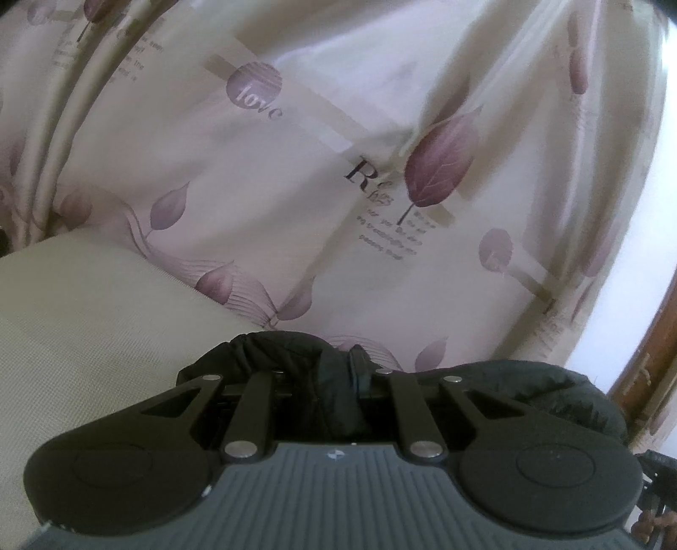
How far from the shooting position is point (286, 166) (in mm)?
430

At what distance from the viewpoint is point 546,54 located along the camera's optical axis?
0.34 meters

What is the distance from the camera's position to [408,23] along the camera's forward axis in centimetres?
35.7

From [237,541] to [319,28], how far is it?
0.51 meters

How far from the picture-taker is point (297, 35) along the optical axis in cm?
34.5

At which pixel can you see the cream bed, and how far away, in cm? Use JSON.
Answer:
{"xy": [84, 339], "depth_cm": 23.9}

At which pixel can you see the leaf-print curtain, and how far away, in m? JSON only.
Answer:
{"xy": [295, 169], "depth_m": 0.434}

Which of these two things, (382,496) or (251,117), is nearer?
(382,496)

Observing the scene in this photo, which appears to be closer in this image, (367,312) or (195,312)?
(195,312)

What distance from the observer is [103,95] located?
11.22 inches

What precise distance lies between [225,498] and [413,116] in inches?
19.61

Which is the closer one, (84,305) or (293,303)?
(84,305)

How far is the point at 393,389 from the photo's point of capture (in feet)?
0.29

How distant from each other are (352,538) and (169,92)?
1.580ft

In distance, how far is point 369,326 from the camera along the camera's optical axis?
519 millimetres

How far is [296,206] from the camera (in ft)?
1.48

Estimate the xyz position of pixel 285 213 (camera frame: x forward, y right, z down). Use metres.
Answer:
(0.453, -0.076, -0.102)

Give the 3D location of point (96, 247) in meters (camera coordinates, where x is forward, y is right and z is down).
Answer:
(0.368, -0.358, -0.052)

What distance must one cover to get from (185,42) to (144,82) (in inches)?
3.07
